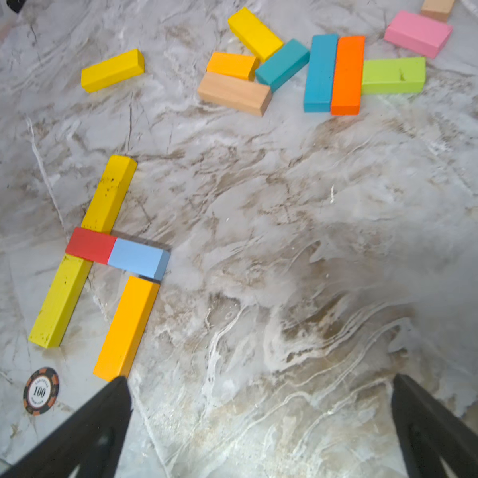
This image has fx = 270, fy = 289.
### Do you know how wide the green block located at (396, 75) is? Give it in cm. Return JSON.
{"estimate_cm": 3.3}

